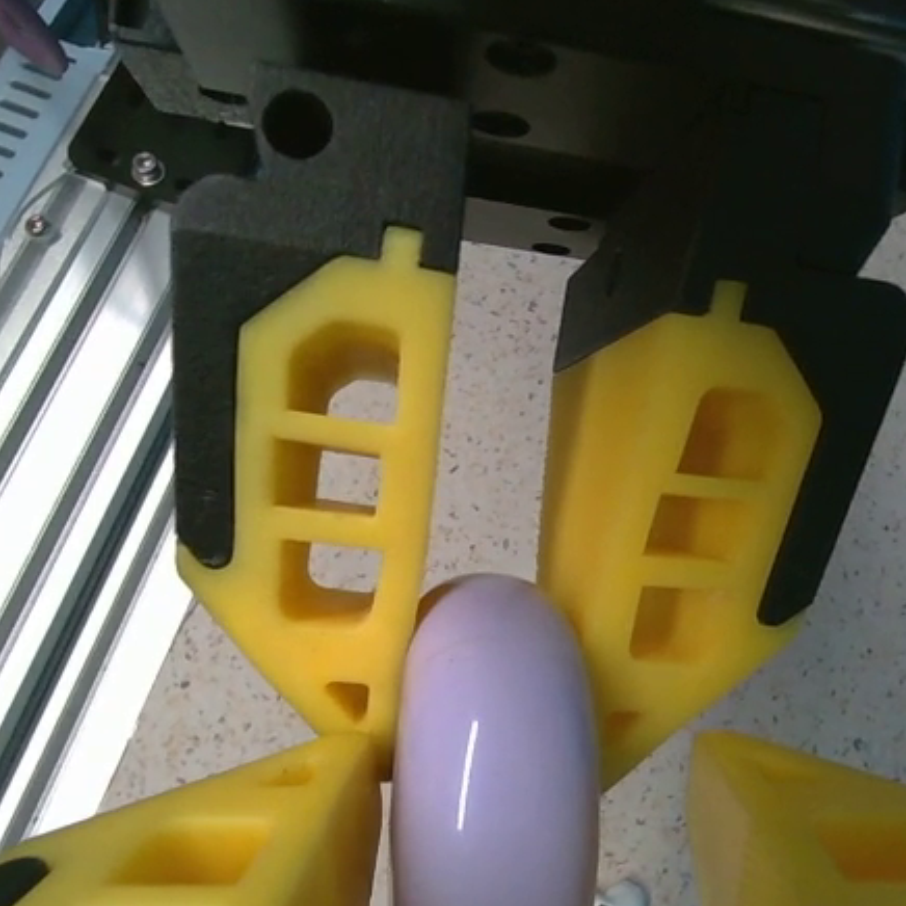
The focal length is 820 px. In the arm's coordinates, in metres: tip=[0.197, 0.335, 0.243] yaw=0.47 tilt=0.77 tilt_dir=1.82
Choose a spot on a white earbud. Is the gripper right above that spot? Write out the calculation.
White earbud: pixel (624, 900)
Going straight down, the gripper lands at: (534, 773)
Gap right in the picture: about 0.083 m
Gap up in the picture: about -0.064 m
Picture right, in the arm's axes = (cos(yaw), sin(yaw)) = (cos(0.47), sin(0.47)) = (0.892, 0.453)
Picture up, in the arm's axes = (-sin(yaw), cos(yaw)) = (-0.453, 0.892)
Move = gap right * picture right + gap up * picture up = 0.083 * (0.892, 0.453) + (-0.064) * (-0.453, 0.892) = (0.103, -0.019) m
New position = tip + move = (0.197, 0.335) + (0.103, -0.019) = (0.300, 0.316) m
Length of the move = sqrt(0.103^2 + (-0.019)^2) = 0.105 m
Lined up (within 0.02 m)? 0.105 >= 0.02, so no
